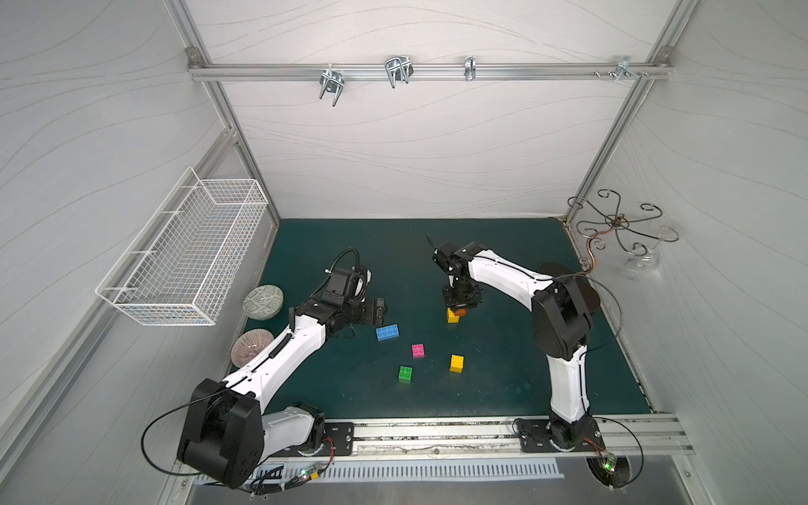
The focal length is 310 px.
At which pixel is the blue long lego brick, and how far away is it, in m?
(384, 333), 0.916 m
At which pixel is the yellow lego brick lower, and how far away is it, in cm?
(457, 362), 83.5 cm
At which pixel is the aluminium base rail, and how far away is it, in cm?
(632, 437), 68.1 cm
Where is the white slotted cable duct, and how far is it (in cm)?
(288, 471), 71.0 cm
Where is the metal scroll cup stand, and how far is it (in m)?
(599, 229), 0.816 m
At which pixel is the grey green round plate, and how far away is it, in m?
(261, 302), 0.977 m
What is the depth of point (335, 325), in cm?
60.6
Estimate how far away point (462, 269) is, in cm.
70.7
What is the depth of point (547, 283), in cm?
55.4
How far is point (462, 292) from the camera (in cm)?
79.4
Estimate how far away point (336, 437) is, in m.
0.746
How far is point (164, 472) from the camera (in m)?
0.413
